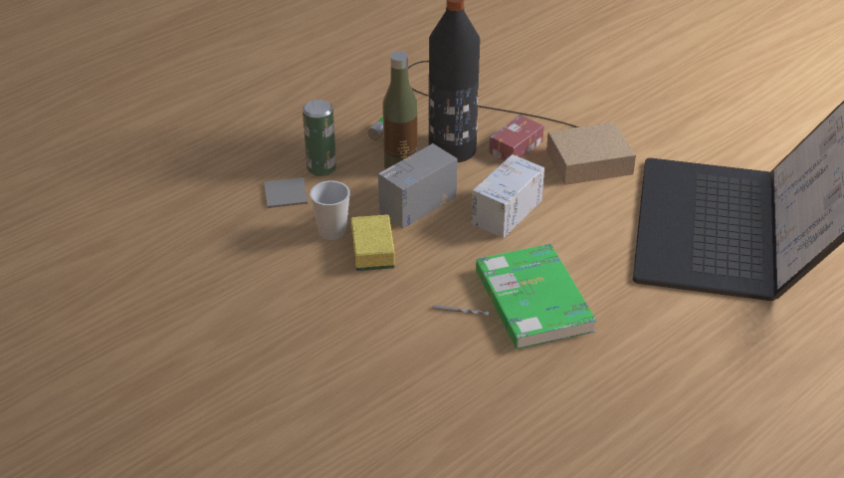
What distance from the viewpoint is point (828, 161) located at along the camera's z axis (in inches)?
78.79

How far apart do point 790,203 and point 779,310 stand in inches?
8.41

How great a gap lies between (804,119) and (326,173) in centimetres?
91.2

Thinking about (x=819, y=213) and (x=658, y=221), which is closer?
(x=819, y=213)

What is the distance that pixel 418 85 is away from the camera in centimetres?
242.0

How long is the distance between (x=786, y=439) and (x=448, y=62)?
0.828 metres

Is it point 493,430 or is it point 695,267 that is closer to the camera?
point 493,430

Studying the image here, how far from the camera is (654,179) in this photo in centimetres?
216.7

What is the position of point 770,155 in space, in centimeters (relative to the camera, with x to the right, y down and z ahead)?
(63.6, -15.1, 224.1)

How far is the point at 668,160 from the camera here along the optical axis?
220.9cm

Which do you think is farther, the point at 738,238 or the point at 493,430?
the point at 738,238

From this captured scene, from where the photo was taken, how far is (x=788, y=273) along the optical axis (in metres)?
1.931

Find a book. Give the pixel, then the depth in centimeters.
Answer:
(534, 296), 191.9 centimeters

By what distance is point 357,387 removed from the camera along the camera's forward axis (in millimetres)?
1806

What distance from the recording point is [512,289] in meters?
1.932

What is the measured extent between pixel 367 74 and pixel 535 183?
52.5 centimetres

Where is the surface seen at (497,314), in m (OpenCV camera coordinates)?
(0.118, 0.118, 1.924)

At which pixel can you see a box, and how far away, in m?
[417, 185], 2.052 m

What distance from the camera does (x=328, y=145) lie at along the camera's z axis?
215.4 cm
